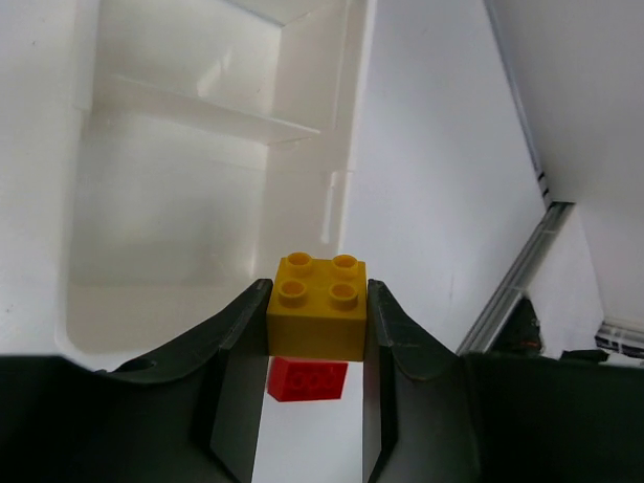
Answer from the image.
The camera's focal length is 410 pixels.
1. Work out whether pixel column 86, row 206 or pixel column 543, row 287 is the more distant one.
Pixel column 543, row 287.
2. Work out whether pixel column 626, row 69 or pixel column 253, row 293 is the more distant one.
Pixel column 626, row 69.
3. Work out whether pixel column 562, row 105 or pixel column 639, row 11 is the more distant one.
Pixel column 562, row 105.
4. How far apart, point to point, are pixel column 626, row 69 and pixel column 562, row 105?
8.1 cm.
5. Please give distance of pixel column 543, row 287 from pixel column 253, row 293.
58.1 cm.
6. Work out how far pixel column 133, row 344 is from the camera's viewpoint.
26.4 cm.
7. Please give distance of pixel column 86, row 206 from pixel column 133, row 344.
9.1 cm.
